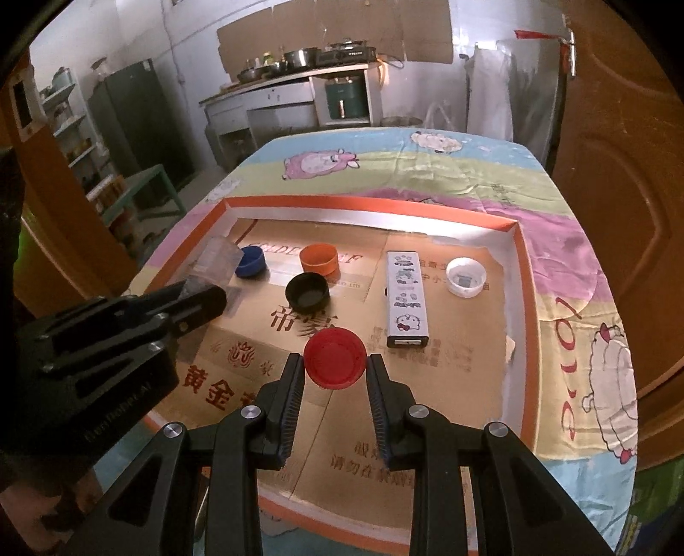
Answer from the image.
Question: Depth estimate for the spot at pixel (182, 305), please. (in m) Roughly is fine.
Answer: 0.12 metres

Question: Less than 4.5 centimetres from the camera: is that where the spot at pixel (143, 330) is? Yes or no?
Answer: No

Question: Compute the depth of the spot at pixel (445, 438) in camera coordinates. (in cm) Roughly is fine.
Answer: 6 centimetres

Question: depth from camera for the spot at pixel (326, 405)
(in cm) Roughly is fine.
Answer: 15 centimetres

